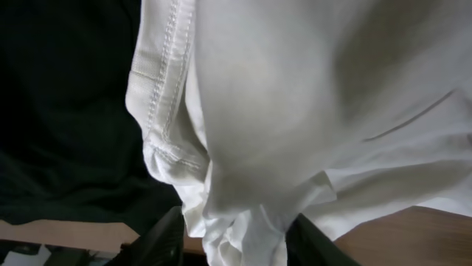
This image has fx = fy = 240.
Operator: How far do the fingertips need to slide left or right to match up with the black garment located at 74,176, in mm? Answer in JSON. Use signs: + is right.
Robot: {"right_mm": -142}
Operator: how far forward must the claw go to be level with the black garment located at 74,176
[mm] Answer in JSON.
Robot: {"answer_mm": 101}
